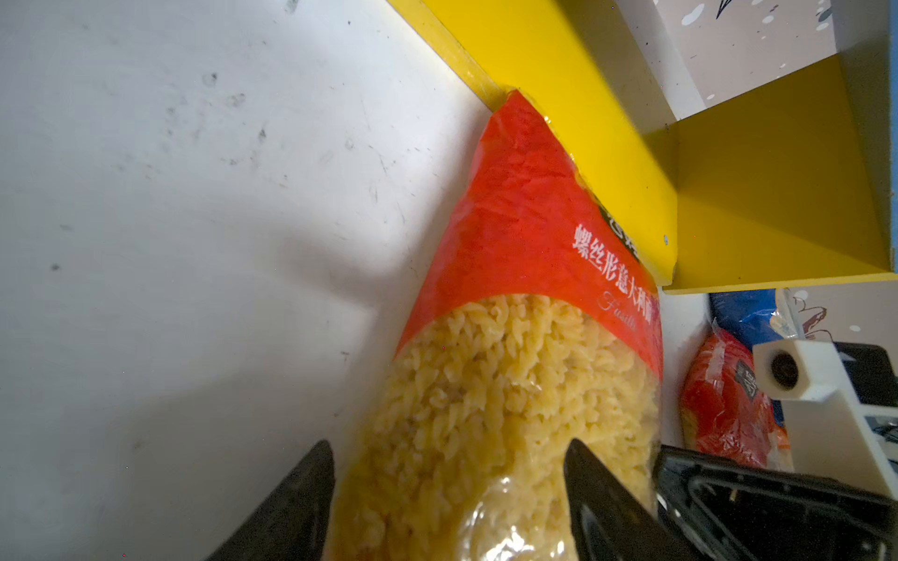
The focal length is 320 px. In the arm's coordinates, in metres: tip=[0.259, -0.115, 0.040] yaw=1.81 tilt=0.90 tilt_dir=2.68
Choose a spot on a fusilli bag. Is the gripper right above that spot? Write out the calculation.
Fusilli bag: at (528, 361)
Where the gripper would land: (433, 450)
Offset right in the picture ~ 0.035 m
Offset up in the picture ~ 0.024 m
Picture right, in the arm's axes = (cos(yaw), sin(yaw)) = (cos(1.81), sin(1.81)) = (-0.237, 0.972)
Picture up, in the arm's axes = (-sin(yaw), cos(yaw)) = (-0.972, -0.237)
Move = offset right * picture right + offset up * picture up = 0.035 * (-0.237, 0.972) + 0.024 * (-0.972, -0.237) = (-0.032, 0.028) m
Target = tip + move = (0.259, -0.115) + (-0.032, 0.028) = (0.227, -0.087) m
Distance to move = sqrt((-0.032)**2 + 0.028**2) = 0.043 m
Lined up (within 0.02 m)? 0.043 >= 0.02, so no
